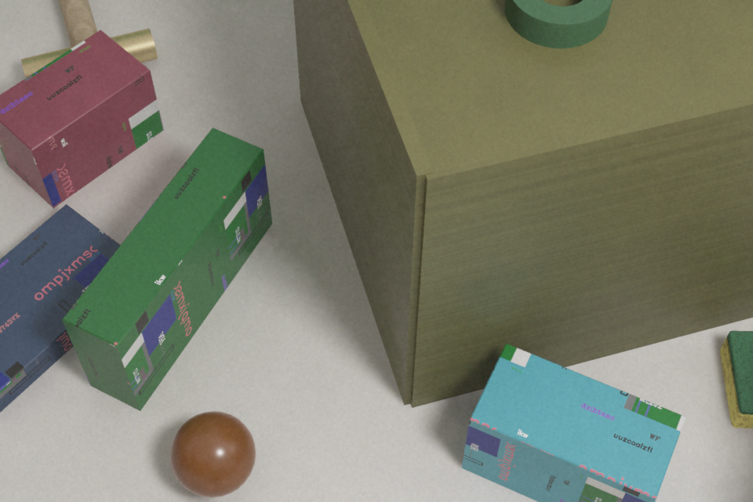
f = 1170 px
<question>Calculate the distance from the surface at (452,110) to the ball at (212,454).</question>
<answer>27.9 cm</answer>
<question>Find the depth of the surface at (114,384).</question>
<answer>81.3 cm</answer>
<question>How far off is the box at (172,269) from whoever took this picture?</question>
<answer>78.4 cm</answer>
<question>Depth estimate for the ball at (212,454), please.</question>
<answer>75.4 cm</answer>
<question>Estimate how far the box at (172,269) lies from the surface at (219,163) in the physical scene.</question>
<answer>9.3 cm</answer>
<question>Tell me: the surface at (452,110) or the surface at (691,305), which is nearer the camera?</question>
<answer>The surface at (452,110)</answer>
